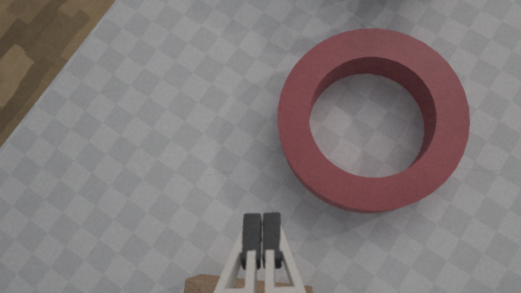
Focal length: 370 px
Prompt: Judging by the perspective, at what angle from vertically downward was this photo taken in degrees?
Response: Around 16 degrees.

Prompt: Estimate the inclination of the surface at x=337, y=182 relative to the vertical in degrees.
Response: Around 90 degrees.

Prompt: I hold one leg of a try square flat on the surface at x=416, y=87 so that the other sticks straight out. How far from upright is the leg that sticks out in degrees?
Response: Around 90 degrees.

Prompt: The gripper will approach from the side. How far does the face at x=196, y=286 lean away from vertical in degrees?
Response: Around 88 degrees.

